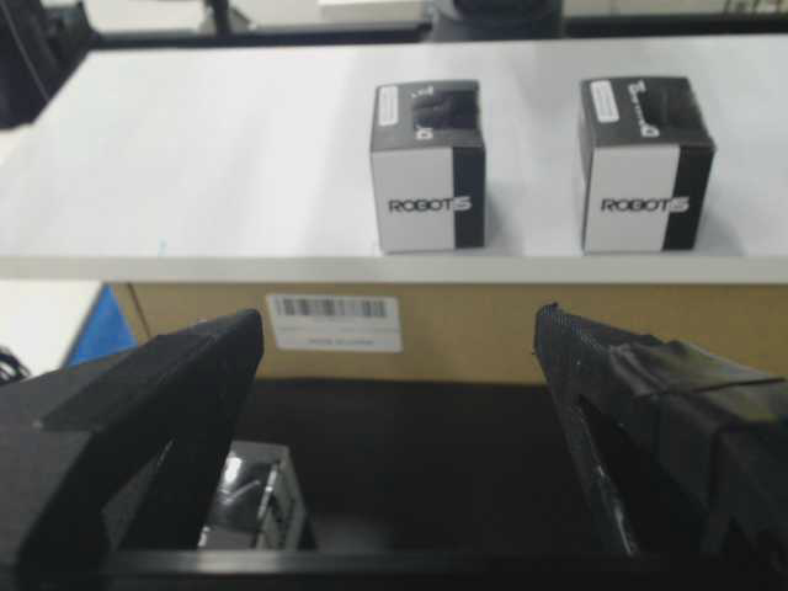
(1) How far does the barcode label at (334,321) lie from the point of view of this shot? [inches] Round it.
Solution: 17 inches.
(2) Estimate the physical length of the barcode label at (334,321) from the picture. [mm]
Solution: 71 millimeters.
